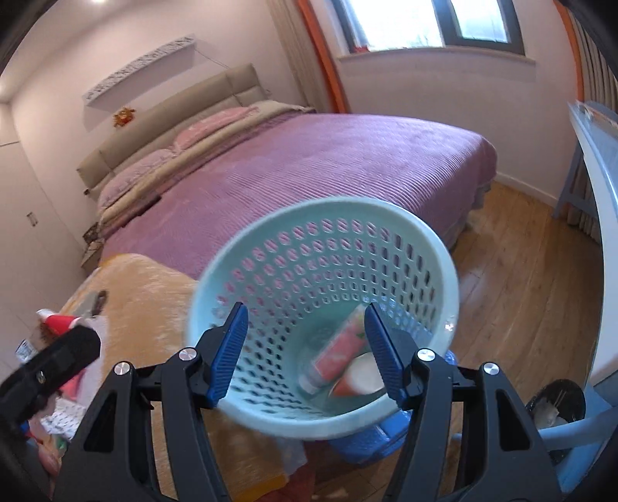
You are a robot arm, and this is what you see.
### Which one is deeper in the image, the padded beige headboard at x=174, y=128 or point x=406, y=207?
padded beige headboard at x=174, y=128

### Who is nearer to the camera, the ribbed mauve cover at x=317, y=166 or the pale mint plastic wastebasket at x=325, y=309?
pale mint plastic wastebasket

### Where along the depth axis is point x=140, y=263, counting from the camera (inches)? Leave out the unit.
11.6

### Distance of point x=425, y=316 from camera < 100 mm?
no

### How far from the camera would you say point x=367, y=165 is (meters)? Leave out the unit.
0.700

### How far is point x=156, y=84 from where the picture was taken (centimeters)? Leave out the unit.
144.6

